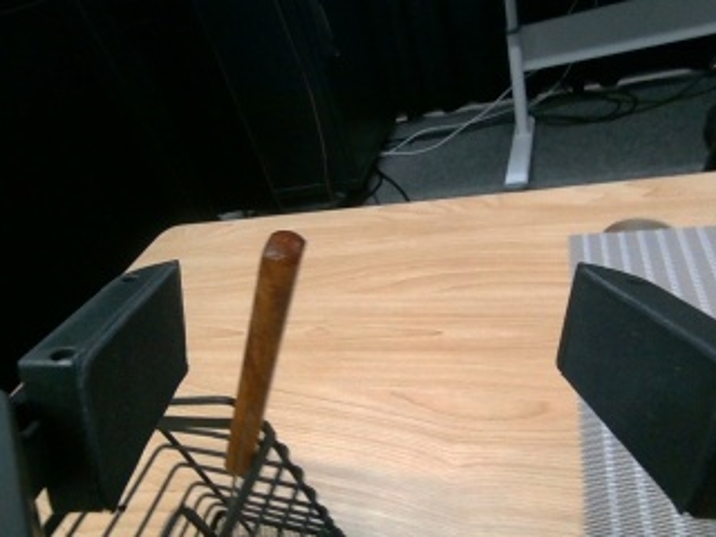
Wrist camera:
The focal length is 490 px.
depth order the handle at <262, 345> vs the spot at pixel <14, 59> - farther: spot at pixel <14, 59>
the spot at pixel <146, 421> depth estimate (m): 0.080
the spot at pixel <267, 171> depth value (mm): 1603
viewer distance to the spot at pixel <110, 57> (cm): 122.7
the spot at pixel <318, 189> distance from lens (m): 1.636
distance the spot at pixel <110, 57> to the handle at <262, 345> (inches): 54.3
